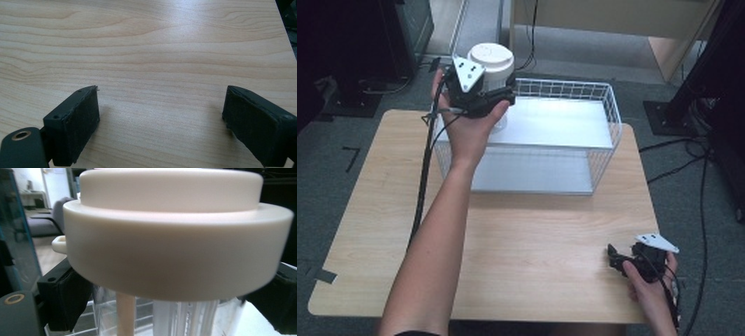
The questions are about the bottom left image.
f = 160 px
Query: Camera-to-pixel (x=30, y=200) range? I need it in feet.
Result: Approx. 14 feet.
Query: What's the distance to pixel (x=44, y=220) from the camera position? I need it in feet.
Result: Approx. 9 feet.
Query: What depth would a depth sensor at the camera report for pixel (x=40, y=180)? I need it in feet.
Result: Approx. 14 feet.
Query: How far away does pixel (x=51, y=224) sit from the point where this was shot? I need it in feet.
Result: Approx. 10 feet.
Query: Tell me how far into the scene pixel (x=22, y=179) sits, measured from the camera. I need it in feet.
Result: Approx. 14 feet.
